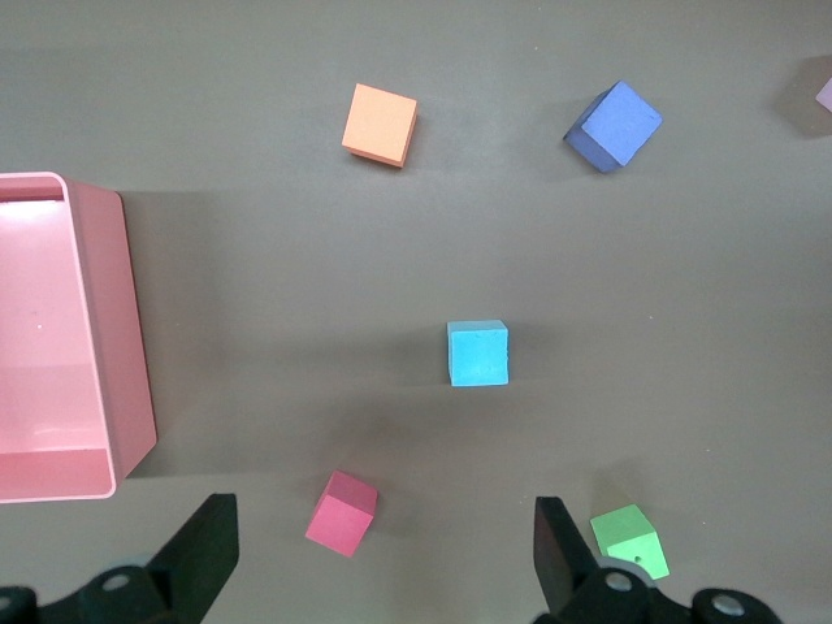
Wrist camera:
If a person described the pink-red cube at column 345, row 510 as being to the left of the blue block at column 619, row 122 here, did they get it right?
=> yes
Wiping the photo from its left edge toward its right edge, which gets reached sooner, the pink-red cube at column 345, row 510 or the blue block at column 619, row 122?
=> the pink-red cube
